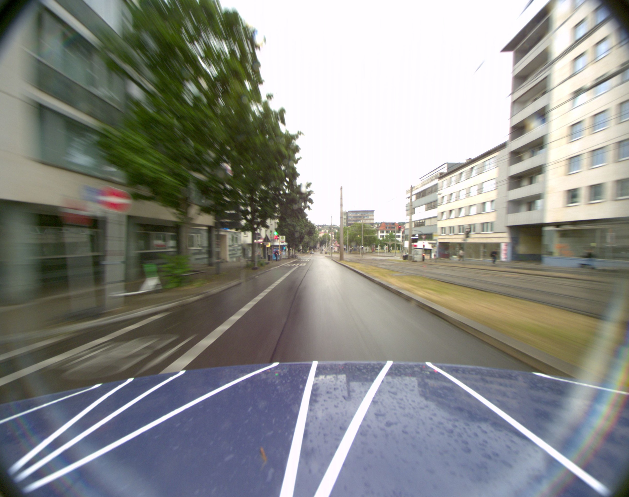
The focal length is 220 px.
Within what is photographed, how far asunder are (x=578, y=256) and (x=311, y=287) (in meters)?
27.8

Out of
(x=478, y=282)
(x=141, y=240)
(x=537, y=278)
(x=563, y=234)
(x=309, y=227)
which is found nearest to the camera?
(x=478, y=282)

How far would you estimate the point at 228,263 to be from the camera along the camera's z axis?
956 inches

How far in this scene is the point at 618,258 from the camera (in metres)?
2.47

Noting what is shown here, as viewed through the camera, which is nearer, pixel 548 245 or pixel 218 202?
pixel 218 202

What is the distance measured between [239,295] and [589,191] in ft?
90.0

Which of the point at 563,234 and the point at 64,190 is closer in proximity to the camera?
the point at 64,190

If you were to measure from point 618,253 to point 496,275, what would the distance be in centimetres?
1241

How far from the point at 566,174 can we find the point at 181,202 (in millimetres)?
29681

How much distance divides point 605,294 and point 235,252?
27.7 meters

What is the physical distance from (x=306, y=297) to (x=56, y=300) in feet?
26.8

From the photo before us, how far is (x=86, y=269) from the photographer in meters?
10.6

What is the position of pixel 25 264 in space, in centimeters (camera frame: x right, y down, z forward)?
(-846, 41, 645)

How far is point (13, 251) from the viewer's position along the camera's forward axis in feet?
20.4

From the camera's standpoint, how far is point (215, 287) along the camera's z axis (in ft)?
31.8

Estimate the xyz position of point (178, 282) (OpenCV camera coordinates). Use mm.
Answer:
(-5527, 1251, 8908)

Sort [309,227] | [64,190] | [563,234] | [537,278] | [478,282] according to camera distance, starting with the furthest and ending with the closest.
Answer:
[309,227]
[563,234]
[537,278]
[478,282]
[64,190]

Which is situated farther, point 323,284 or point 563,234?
point 563,234

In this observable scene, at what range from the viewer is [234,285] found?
10321 mm

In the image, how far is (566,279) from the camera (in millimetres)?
10215

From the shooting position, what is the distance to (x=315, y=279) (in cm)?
1240

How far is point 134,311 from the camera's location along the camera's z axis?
602 centimetres

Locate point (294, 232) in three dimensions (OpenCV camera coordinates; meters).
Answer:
(-3.87, -3.45, 40.70)
